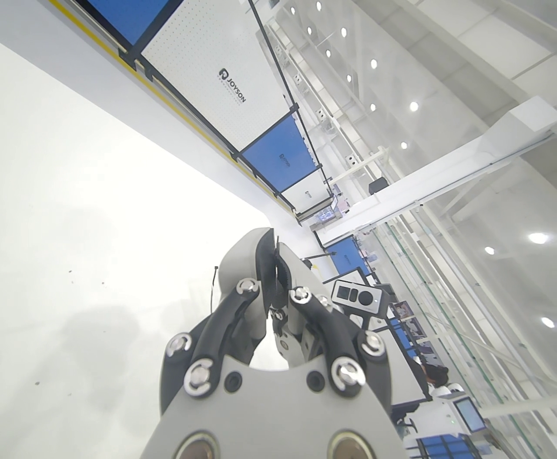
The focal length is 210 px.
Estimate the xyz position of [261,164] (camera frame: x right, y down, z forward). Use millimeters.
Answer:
(-183, -1065, 2649)

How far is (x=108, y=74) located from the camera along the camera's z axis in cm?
123.5

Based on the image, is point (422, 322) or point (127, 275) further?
point (422, 322)

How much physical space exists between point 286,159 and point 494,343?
5543 millimetres

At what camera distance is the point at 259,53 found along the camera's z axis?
1.62 m

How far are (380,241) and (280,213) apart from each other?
341.4 cm

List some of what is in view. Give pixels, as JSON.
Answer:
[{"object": "zip tie", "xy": [277, 243]}]

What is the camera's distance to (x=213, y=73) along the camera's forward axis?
165.7 centimetres

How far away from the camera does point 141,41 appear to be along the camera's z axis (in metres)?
1.39

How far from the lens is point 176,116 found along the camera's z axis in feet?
5.67

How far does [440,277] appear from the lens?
4.47 meters

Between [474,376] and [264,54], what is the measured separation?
22.256 feet

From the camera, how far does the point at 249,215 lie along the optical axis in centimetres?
65.4

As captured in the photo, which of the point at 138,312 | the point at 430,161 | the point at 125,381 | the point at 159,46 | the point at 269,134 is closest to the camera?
the point at 125,381

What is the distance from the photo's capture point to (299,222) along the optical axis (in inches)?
157.69

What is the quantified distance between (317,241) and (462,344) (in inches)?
156.06

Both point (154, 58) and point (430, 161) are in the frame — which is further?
point (430, 161)

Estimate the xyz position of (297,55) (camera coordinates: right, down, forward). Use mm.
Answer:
(606, -5186, 5365)
